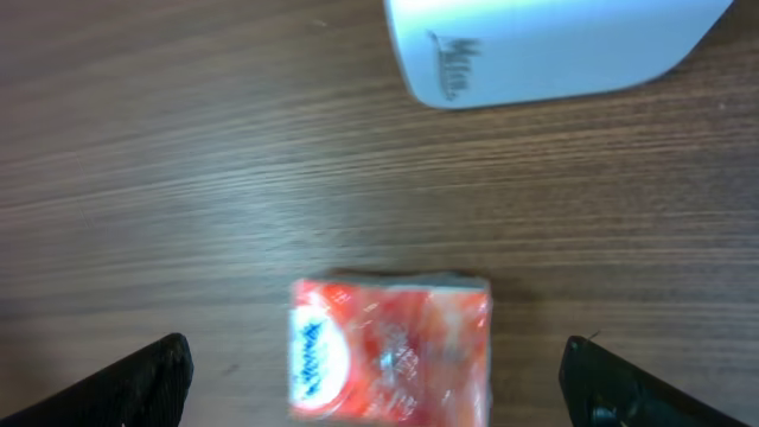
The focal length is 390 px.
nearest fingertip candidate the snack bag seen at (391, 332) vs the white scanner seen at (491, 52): The snack bag
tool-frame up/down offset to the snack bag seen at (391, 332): 2.3 cm down
